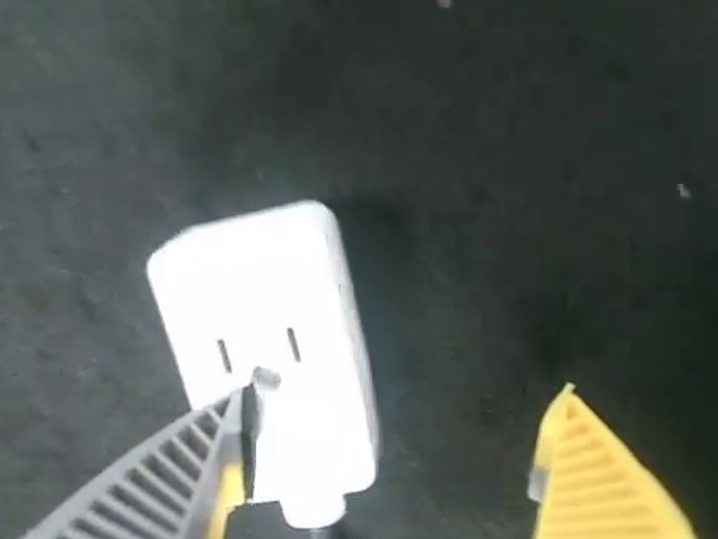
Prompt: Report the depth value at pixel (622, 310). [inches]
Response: Looks like 5.2in.

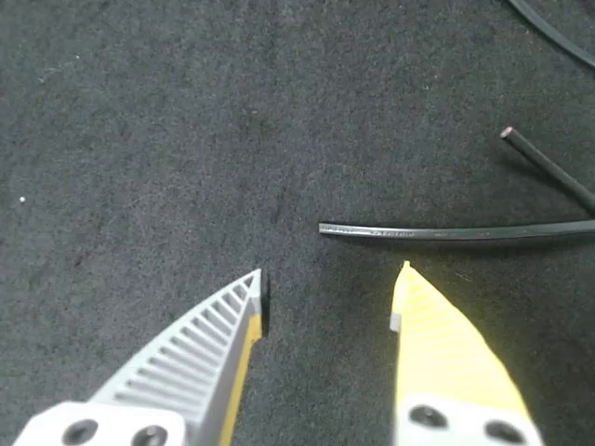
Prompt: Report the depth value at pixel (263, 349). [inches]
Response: Looks like 6.8in.

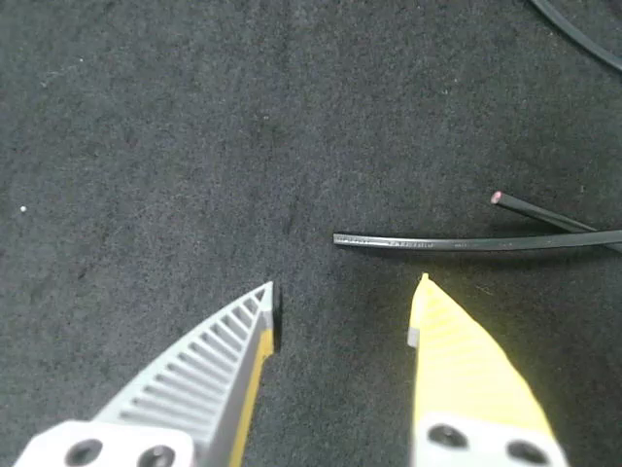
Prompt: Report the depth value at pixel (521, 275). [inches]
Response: Looks like 6.9in.

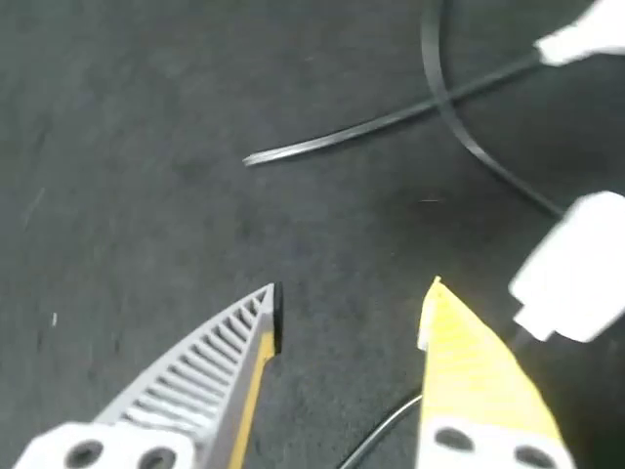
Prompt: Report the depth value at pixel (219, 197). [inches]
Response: Looks like 8.0in.

